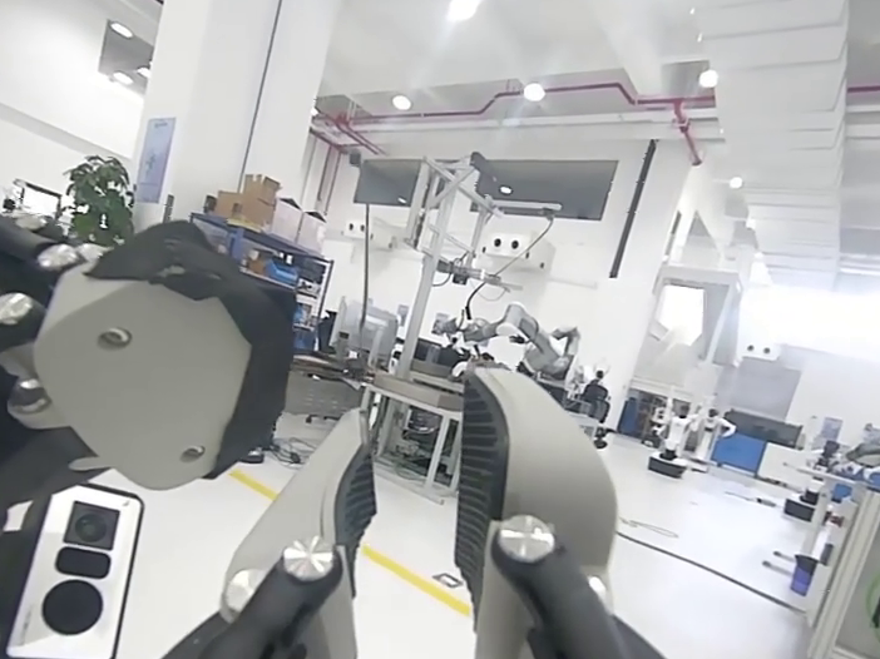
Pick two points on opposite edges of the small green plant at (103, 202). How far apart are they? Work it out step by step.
Real size ≈ 54.2 cm
Edges: (69, 202), (132, 202)
Apparent size = 132 - 69 = 63 px
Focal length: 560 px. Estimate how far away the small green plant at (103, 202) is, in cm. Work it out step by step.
Depth = focal length · real size / apparent size = 560 · 54.2 / 63 = 481.8 cm
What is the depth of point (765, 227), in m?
6.791
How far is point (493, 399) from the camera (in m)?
0.108
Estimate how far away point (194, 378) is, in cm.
12.1
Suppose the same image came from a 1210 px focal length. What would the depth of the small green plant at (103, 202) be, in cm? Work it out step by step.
Depth = focal length · real size / apparent size = 1210 · 54.2 / 63 = 1041.0 cm
